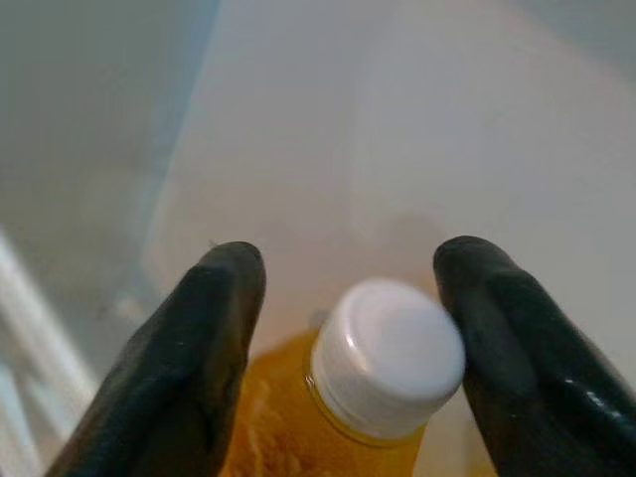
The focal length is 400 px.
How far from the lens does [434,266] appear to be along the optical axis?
0.325ft

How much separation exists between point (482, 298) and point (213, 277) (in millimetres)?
50

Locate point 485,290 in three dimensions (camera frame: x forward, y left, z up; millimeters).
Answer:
(76, -32, -11)

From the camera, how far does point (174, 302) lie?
6.9 cm

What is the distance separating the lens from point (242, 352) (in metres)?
0.075

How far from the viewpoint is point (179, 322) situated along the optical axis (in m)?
0.064

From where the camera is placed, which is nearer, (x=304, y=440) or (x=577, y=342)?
(x=577, y=342)

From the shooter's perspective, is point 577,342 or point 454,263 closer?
point 577,342

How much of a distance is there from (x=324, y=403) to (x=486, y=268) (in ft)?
0.140

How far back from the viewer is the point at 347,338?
0.074 m

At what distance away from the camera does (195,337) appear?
6.2 centimetres

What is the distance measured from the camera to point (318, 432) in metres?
0.083

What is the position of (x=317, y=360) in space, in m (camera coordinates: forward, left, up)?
(0.082, 0.000, -0.026)

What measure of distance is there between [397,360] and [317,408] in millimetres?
23

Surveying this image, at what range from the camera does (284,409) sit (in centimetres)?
8.5

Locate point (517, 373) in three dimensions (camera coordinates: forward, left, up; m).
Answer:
(0.063, -0.031, -0.022)

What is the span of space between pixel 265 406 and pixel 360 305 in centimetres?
3.1

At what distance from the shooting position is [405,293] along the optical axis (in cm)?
8.1
